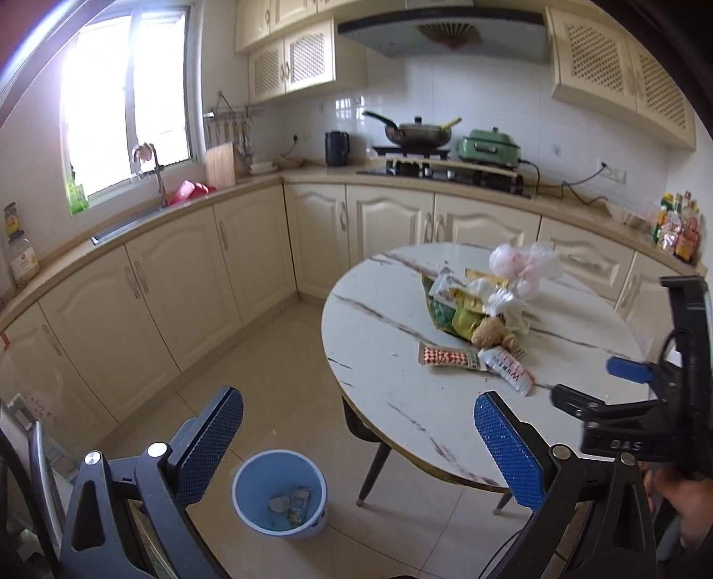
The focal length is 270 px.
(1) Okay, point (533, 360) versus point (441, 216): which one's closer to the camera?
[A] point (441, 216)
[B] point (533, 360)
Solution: B
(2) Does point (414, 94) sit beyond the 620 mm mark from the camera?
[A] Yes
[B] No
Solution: A
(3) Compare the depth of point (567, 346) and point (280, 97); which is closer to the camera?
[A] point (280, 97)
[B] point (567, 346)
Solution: B
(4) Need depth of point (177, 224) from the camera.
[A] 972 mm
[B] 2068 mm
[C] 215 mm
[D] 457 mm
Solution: A
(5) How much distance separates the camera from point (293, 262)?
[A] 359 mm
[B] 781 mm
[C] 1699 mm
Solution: C
